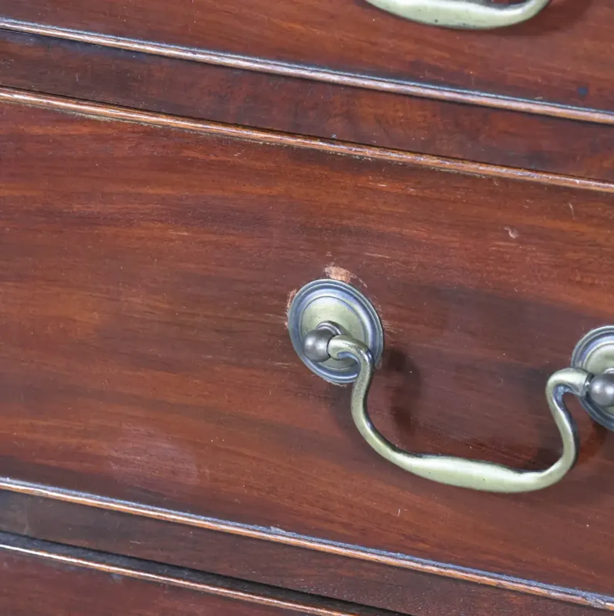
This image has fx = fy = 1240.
Prompt: What's the camera's distance to the surface at 245,61?
Response: ~36.8 centimetres

Prompt: What's the distance to the swan neck brass pull at 455,464 from the camera position?
Response: ~38.3 centimetres

Prompt: How far from the camera would you say the tarnished brass hardware at 330,320 is?
Response: ~39.1 centimetres

Prompt: Depth of the surface at 357,301 from the viewer?
Response: ~38.9 centimetres

Prompt: What's the distance from my viewpoint to the surface at 429,369?
Response: ~39.2 centimetres

Prompt: I want to know how far the swan neck brass pull at 455,464 is from the tarnished brass hardware at 330,320.
Response: ~5.9 centimetres

Prompt: Say the depth of the surface at 285,525.
Response: ~42.6 centimetres

